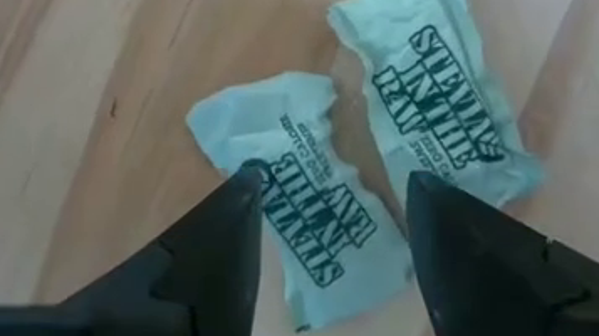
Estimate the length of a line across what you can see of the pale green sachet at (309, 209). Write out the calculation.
Real size ≈ 5.7 cm
Edges: (249, 82), (358, 313)
Size in the image = sqrt((358 - 249)^2 + (313 - 82)^2) = 255 px
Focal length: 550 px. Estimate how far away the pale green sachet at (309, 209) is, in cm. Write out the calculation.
Distance = focal length * real size / size in the image = 550 * 5.7 / 255 = 12.3 cm
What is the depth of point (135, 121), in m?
0.118
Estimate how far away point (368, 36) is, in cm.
11.2
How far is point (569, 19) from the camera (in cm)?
11.9
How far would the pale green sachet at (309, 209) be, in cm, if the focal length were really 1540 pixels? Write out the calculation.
Distance = focal length * real size / size in the image = 1540 * 5.7 / 255 = 34.4 cm
